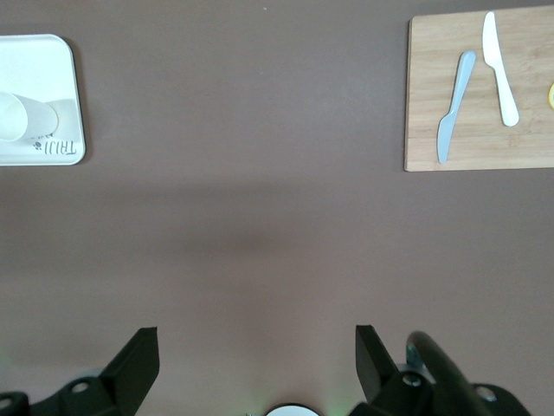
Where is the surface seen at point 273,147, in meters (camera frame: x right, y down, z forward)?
(-0.009, -0.106, 0.579)

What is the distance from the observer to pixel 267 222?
609 millimetres

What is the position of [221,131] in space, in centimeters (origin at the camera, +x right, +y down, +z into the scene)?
(-10.0, -13.5, 58.0)

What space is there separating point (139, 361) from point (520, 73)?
2.071 ft

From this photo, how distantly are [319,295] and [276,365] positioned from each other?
179mm

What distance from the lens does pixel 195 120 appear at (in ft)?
1.903

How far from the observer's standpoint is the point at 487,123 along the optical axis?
0.529 m

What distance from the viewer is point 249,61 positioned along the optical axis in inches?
21.69

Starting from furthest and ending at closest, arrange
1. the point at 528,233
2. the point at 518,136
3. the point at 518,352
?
the point at 518,352 > the point at 528,233 > the point at 518,136

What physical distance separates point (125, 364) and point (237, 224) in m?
0.498

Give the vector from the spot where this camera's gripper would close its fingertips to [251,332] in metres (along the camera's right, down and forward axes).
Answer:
(-0.044, 0.184, 0.499)

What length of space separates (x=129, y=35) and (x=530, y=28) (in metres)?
0.631

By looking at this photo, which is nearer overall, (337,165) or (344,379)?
(337,165)

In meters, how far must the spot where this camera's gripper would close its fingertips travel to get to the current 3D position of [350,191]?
0.450

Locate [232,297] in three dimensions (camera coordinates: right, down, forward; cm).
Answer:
(-9.1, 17.1, 64.9)

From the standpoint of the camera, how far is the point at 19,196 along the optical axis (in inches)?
25.28

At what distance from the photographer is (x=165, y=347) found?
2.260ft

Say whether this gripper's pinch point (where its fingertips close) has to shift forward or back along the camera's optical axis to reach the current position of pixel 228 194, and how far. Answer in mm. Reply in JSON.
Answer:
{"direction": "forward", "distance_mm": 440}

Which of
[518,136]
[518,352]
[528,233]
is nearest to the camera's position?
[518,136]

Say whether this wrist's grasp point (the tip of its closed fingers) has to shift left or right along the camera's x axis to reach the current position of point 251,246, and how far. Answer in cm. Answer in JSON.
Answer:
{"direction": "left", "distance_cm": 4.0}

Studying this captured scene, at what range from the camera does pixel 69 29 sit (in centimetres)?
56.4

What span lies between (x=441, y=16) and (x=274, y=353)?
655mm

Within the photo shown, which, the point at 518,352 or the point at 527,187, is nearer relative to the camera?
the point at 527,187

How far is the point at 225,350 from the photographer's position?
677mm

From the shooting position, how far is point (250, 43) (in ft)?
1.787

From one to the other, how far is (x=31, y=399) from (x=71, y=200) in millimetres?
488

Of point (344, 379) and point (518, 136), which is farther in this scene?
point (344, 379)
